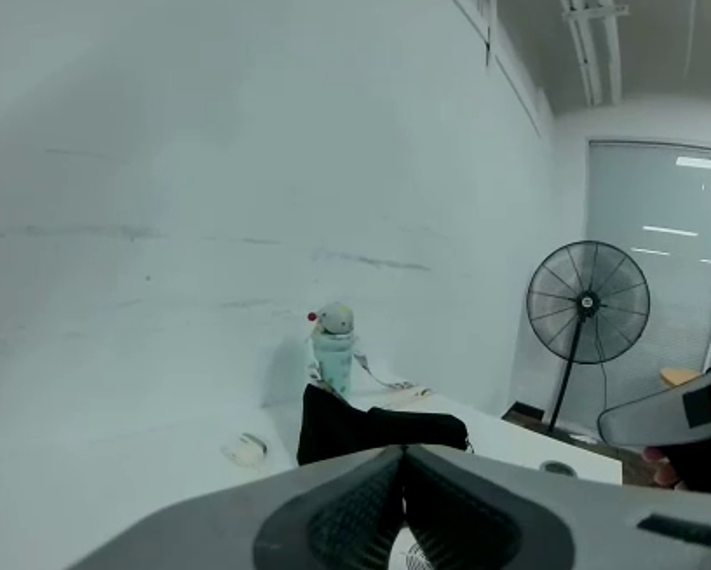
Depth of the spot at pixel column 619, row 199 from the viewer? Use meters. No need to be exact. Approximately 1.36 meters.
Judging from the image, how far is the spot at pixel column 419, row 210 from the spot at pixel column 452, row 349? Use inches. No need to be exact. It comes to 21 inches.
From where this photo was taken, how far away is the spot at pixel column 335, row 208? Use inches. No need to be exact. 22 inches, roughly.
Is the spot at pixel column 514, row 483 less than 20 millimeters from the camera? nope
